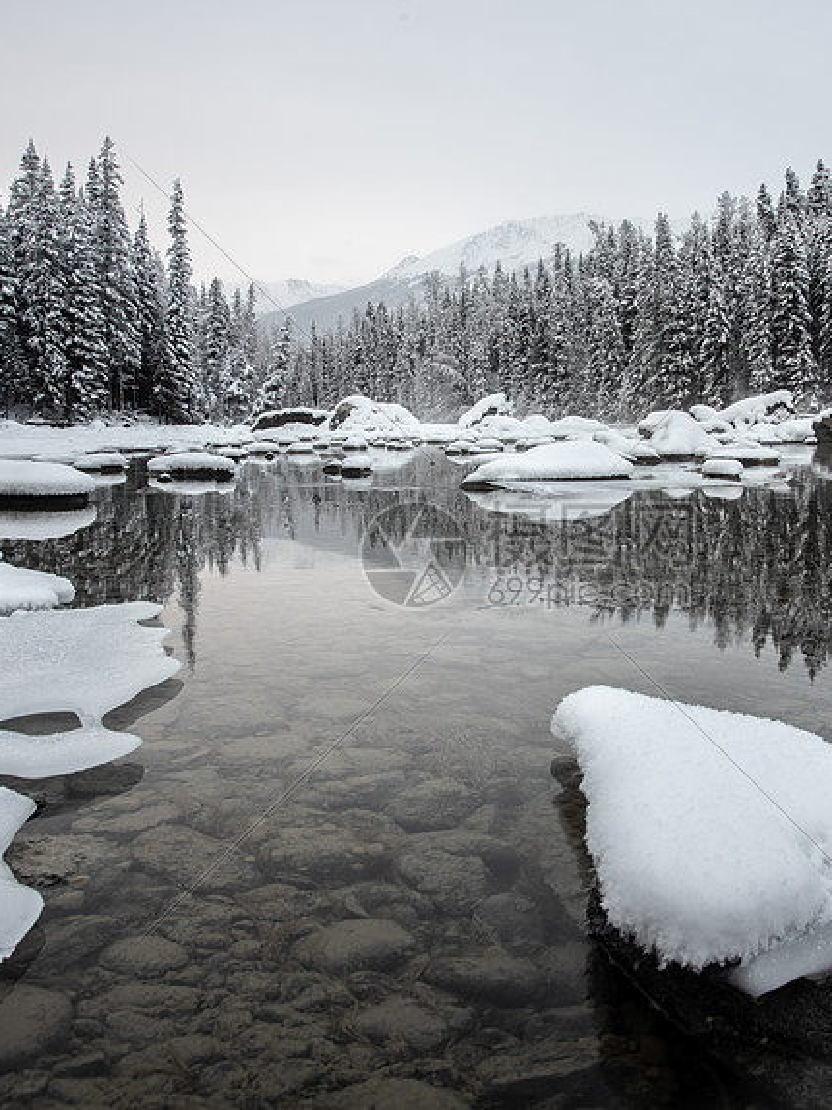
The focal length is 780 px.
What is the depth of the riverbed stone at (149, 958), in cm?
258.6
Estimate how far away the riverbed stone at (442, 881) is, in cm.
307.4
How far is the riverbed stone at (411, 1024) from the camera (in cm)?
234.4
